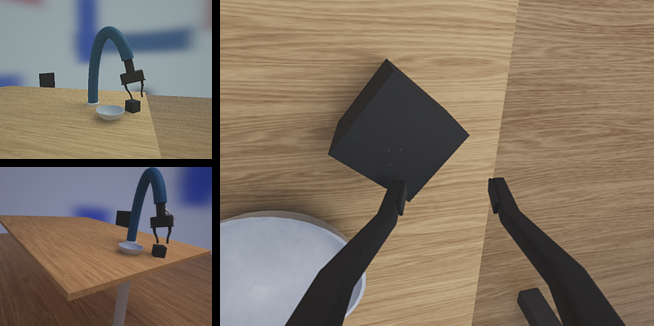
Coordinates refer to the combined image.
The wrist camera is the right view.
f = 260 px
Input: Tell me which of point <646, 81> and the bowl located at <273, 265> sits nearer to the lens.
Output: Out of point <646, 81> and the bowl located at <273, 265>, closest to the camera is the bowl located at <273, 265>.
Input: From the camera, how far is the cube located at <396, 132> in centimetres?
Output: The distance from the camera to the cube located at <396, 132> is 15.6cm.
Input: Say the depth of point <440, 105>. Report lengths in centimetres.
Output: The depth of point <440, 105> is 21.9cm.
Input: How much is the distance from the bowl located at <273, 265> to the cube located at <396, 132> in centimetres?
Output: A string stretched from the bowl located at <273, 265> to the cube located at <396, 132> would measure 19.6cm.
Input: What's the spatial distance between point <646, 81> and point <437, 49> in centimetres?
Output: Straight-line distance, point <646, 81> to point <437, 49>: 156.9cm.
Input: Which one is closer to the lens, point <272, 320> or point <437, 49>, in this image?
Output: Checking point <272, 320> against point <437, 49>, the one with less depth is point <437, 49>.
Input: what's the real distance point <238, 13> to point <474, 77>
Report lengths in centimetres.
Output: The segment joining point <238, 13> and point <474, 77> has a length of 16.4cm.
